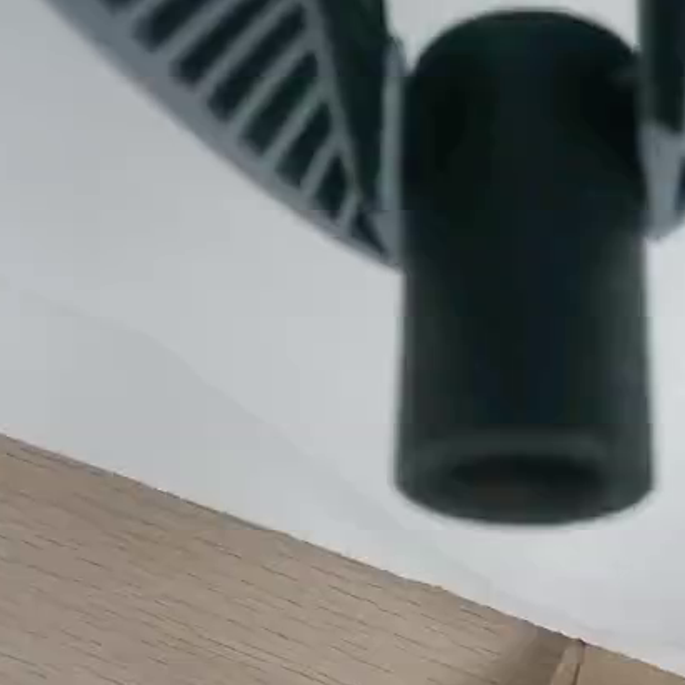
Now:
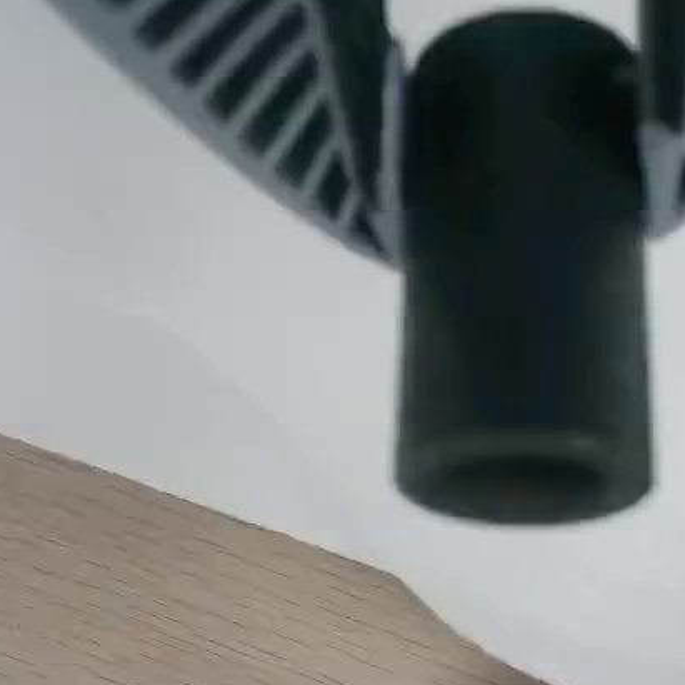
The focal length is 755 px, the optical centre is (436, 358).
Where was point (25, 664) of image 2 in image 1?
[26, 664]
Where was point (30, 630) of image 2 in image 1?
[31, 630]
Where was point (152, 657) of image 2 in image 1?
[153, 657]
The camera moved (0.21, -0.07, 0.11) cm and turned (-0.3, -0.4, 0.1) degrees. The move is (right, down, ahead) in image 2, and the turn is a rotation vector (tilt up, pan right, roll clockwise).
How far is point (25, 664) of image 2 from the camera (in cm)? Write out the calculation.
In image 1: (26, 664)
Lens distortion: small
Without the rotation = (26, 664) rotated by (0.3, 0.4, -0.1) degrees = (34, 659)
Disparity in x = 34 - 25 = 9 px, too small to triangulate
Estimated depth: about 21.6 cm
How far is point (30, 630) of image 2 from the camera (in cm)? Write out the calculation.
In image 1: (31, 630)
Lens distortion: small
Without the rotation = (31, 630) rotated by (0.3, 0.4, -0.1) degrees = (39, 625)
Disparity in x = 39 - 30 = 9 px, too small to triangulate
Estimated depth: about 22.1 cm
